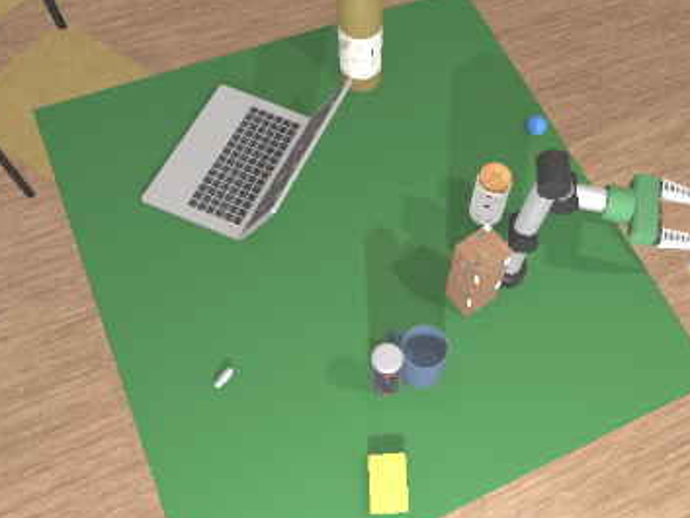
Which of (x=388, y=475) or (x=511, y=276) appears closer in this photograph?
(x=388, y=475)

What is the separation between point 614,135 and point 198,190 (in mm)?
1823

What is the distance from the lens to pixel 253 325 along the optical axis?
1.333 m

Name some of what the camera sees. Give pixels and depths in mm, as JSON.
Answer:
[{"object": "jar", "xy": [489, 194], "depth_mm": 1312}, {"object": "can", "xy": [386, 368], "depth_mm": 1146}, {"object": "box", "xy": [477, 270], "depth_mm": 1157}]

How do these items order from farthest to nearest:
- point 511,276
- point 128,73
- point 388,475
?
point 128,73 > point 511,276 > point 388,475

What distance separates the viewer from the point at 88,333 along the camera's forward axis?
2.362 meters

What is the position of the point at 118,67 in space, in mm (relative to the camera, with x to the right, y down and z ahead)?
(-661, -564, 2250)

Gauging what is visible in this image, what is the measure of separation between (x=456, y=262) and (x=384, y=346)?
0.196 meters

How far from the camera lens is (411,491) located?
118.4cm

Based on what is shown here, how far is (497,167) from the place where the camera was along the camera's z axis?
1.317 m

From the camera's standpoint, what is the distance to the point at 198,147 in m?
1.501

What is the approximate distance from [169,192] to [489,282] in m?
0.653

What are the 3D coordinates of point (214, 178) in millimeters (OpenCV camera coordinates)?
(-255, -157, 1466)

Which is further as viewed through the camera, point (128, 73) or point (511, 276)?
point (128, 73)

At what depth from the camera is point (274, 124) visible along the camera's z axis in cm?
152.3

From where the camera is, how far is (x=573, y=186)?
1152 millimetres

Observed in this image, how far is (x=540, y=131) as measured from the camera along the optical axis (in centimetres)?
148.9

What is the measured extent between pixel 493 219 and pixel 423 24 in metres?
0.547
